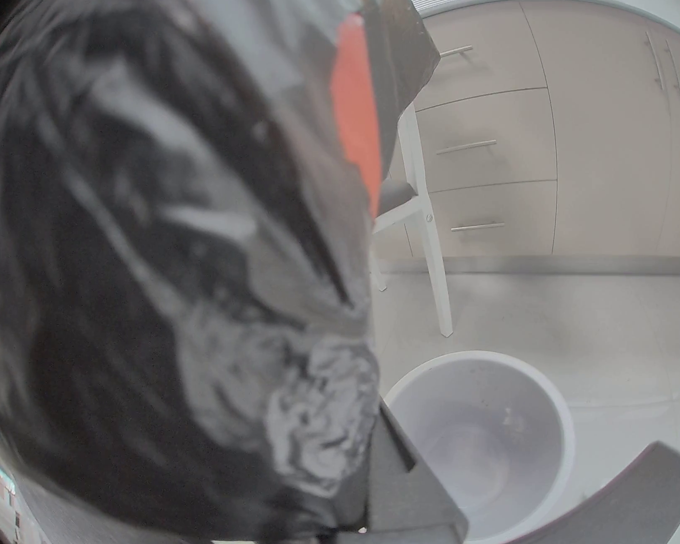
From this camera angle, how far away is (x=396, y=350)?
23.29 inches

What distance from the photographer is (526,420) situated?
0.191m

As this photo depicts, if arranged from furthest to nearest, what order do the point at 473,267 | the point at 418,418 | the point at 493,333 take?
the point at 473,267 → the point at 493,333 → the point at 418,418

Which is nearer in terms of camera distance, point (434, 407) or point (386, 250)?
point (434, 407)

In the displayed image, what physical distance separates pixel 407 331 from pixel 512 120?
0.633m

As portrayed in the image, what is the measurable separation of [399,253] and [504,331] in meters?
0.425

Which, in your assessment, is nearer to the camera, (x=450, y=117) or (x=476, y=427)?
(x=476, y=427)

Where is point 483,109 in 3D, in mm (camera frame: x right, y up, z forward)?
(326, 379, 366)

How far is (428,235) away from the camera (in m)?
0.397

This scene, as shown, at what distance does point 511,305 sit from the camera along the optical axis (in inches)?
20.73

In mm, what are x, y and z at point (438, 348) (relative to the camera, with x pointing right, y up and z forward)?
(268, -207, 536)

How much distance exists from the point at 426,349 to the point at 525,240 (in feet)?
1.393

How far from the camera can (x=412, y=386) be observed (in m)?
0.258

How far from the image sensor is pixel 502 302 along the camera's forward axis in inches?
21.61

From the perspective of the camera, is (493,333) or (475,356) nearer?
(475,356)

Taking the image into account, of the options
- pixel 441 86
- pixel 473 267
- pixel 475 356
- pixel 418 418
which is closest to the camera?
pixel 475 356

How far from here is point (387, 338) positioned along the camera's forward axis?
64.0 centimetres

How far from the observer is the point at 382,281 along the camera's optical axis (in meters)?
0.826

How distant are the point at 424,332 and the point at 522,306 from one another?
0.310m

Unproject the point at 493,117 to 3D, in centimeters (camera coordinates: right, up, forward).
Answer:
(35.0, 36.2, 36.4)

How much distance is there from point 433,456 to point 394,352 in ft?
1.004

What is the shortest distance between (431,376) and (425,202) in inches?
11.41

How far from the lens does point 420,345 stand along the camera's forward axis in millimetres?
567
